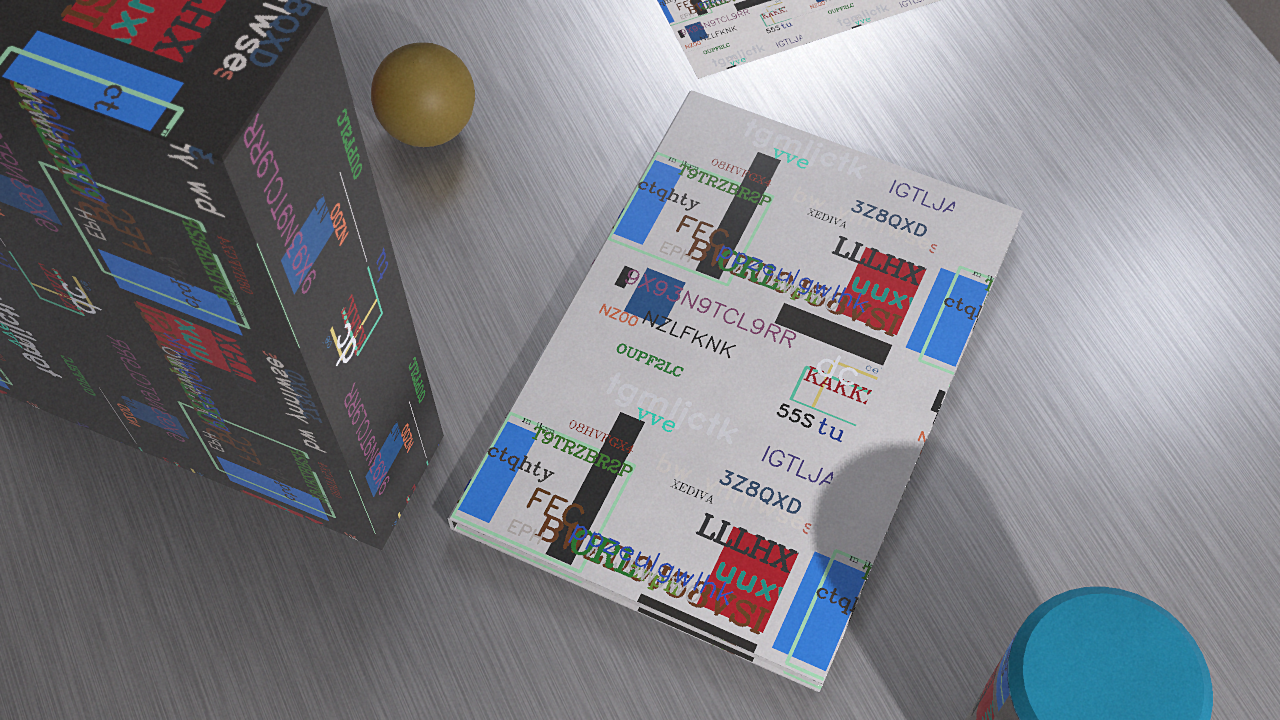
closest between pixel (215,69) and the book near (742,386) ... pixel (215,69)
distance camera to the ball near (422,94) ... 0.736 metres
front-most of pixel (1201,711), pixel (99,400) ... pixel (1201,711)
